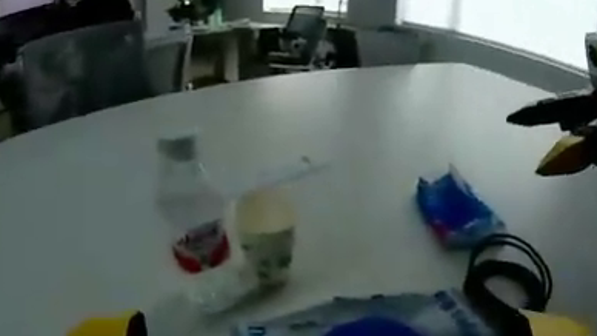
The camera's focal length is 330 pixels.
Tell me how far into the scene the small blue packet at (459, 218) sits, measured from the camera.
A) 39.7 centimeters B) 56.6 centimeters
A
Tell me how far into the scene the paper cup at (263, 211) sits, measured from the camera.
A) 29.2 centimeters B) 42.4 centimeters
A
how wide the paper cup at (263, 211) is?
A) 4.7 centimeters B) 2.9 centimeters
A
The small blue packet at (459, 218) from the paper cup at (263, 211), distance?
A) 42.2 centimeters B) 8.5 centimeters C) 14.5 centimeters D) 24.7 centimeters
D
